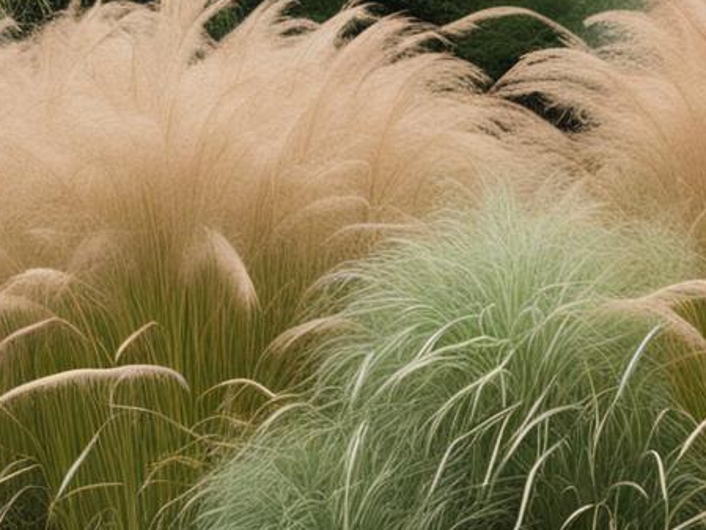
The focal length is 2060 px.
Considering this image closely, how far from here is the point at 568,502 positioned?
21.7 ft

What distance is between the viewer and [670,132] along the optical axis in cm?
685

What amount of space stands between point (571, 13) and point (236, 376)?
2320 cm

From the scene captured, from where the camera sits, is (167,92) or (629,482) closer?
(629,482)

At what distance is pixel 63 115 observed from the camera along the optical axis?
27.7 feet

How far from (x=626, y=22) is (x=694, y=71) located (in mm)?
432

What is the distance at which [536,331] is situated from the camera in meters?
6.65

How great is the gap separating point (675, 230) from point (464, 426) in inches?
39.3

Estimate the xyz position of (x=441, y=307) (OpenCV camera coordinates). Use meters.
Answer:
(0.29, 0.14, 6.92)

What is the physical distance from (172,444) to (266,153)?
119cm

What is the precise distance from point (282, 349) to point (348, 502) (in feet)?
4.99

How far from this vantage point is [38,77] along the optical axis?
30.9ft

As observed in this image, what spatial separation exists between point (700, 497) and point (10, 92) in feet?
13.6

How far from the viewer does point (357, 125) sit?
8436mm

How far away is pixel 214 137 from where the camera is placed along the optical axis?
7.98 metres

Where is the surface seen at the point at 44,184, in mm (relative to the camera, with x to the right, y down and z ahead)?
(-1249, -326, 8318)

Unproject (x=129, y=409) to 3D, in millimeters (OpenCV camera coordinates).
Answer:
(-864, 561, 7956)

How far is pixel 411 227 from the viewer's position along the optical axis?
301 inches

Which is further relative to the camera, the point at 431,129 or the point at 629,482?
the point at 431,129

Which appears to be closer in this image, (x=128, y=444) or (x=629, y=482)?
(x=629, y=482)

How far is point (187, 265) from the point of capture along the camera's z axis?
7.86 m
